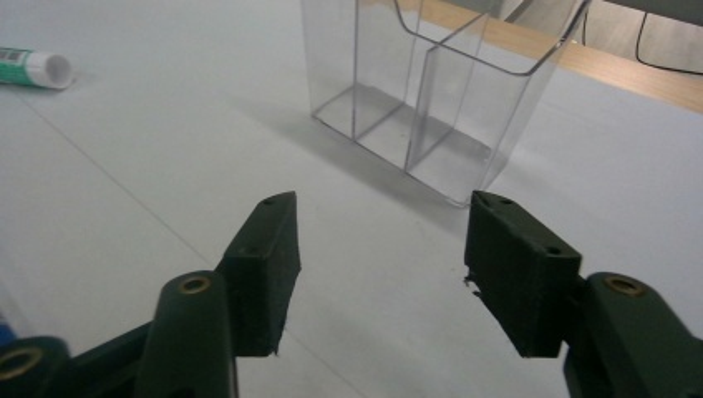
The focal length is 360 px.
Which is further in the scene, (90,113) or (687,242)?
(90,113)

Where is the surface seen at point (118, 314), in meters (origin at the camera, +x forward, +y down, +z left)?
(0.165, 0.053, 0.107)

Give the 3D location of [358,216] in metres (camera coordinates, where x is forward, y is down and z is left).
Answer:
(0.202, 0.010, -0.005)

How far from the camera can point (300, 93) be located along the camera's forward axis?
0.272 metres

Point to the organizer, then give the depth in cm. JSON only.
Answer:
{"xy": [431, 92], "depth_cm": 17.2}

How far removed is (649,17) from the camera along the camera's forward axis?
171.3cm

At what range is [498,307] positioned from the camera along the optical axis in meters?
0.088

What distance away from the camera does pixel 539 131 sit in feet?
0.819

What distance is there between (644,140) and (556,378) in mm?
191

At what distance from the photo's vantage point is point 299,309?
0.168 metres

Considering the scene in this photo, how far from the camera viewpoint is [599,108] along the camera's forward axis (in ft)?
0.881

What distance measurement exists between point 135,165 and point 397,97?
16.5 cm

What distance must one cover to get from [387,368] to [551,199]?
0.457ft

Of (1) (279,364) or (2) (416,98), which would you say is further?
(2) (416,98)

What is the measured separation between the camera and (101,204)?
203 millimetres

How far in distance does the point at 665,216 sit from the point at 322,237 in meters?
0.198

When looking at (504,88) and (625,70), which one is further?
(625,70)

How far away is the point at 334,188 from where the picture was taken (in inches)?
8.48
